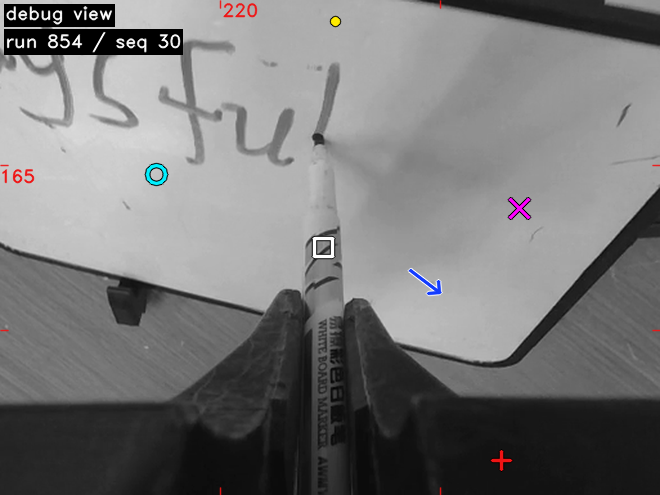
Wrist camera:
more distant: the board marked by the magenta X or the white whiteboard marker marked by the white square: The board
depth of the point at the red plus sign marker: 1.3 inches
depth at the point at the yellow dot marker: 5.4 inches
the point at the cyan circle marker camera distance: 8.4 inches
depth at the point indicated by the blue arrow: 9.6 inches
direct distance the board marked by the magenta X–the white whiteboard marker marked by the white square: 3.0 inches
